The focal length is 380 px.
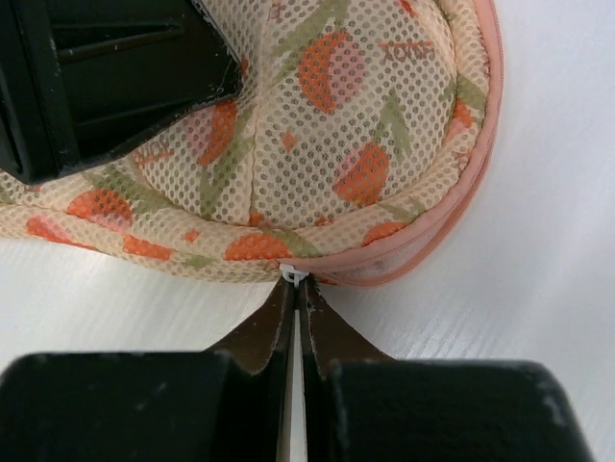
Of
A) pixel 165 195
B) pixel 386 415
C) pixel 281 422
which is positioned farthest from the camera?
pixel 165 195

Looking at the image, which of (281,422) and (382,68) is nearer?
(281,422)

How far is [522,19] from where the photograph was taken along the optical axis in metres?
0.156

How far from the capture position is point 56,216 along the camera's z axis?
0.144m

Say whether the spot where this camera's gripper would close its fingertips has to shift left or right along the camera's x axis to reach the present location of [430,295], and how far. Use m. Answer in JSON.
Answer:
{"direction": "right", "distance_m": 0.052}

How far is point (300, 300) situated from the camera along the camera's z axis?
11.2 centimetres

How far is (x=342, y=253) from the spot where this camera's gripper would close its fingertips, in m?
0.026

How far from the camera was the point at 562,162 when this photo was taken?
0.148 m

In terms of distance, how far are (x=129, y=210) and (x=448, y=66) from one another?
0.439 feet

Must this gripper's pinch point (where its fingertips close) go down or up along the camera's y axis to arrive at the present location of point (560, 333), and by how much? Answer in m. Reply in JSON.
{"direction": "down", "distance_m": 0.022}

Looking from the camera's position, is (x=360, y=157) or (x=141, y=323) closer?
(x=360, y=157)

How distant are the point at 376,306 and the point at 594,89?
0.413 ft

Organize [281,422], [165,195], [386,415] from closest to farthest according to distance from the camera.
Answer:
[386,415] < [281,422] < [165,195]

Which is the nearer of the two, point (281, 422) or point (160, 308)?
point (281, 422)

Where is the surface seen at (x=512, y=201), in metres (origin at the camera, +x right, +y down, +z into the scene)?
(0.082, -0.010, 0.149)

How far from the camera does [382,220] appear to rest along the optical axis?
0.432ft

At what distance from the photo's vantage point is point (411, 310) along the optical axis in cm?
14.8

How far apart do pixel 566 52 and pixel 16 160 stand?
19.3 cm

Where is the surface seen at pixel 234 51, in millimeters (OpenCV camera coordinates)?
(-27, -63, 133)

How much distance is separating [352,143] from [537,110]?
0.084 meters

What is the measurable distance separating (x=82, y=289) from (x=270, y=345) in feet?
0.419

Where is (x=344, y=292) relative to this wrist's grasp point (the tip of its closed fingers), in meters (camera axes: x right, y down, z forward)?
(0.018, 0.007, 0.003)

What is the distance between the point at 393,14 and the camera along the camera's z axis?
134 millimetres

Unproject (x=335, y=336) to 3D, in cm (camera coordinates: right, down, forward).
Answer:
(0.6, 2.5, 8.4)

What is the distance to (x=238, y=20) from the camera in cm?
12.9

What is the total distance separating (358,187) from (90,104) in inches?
3.36

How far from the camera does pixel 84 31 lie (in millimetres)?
80
